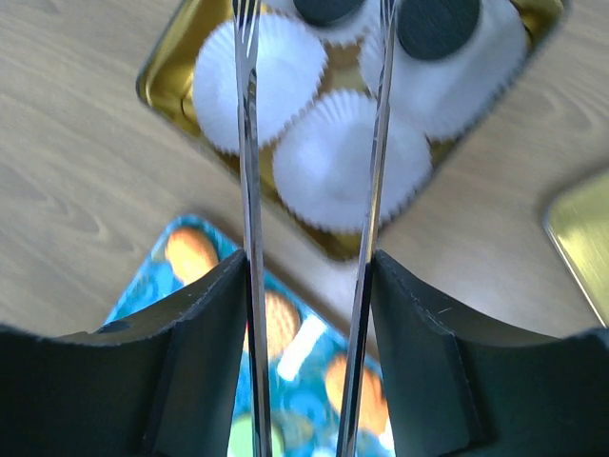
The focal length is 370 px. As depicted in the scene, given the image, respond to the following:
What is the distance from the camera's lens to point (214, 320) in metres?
0.092

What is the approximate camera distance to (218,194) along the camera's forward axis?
27.4cm

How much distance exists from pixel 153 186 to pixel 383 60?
0.622ft

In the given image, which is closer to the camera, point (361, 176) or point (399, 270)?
point (399, 270)

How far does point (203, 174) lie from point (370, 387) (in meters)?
0.191

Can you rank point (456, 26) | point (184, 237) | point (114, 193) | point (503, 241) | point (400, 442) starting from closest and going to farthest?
point (400, 442) < point (456, 26) < point (503, 241) < point (184, 237) < point (114, 193)

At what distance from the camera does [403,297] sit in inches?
3.77

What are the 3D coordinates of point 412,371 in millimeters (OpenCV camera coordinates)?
(25, 34, 90)

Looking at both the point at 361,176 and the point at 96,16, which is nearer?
the point at 361,176

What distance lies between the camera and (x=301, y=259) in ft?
0.869

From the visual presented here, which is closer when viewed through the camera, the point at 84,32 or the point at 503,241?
the point at 503,241

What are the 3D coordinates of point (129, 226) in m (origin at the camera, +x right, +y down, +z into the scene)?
(-0.143, -0.004, 0.295)

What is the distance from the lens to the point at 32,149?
309 mm

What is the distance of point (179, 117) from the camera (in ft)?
0.803

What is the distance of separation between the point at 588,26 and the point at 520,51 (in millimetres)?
51

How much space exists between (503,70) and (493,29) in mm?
28

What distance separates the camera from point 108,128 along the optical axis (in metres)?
0.289

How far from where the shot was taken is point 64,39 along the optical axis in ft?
0.951

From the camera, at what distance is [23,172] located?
1.031 feet

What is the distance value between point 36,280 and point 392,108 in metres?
0.329

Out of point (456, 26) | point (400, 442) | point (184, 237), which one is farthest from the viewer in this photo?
point (184, 237)

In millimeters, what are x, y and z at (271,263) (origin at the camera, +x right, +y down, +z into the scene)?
(-27, 23, 270)

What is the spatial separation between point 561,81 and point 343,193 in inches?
5.62
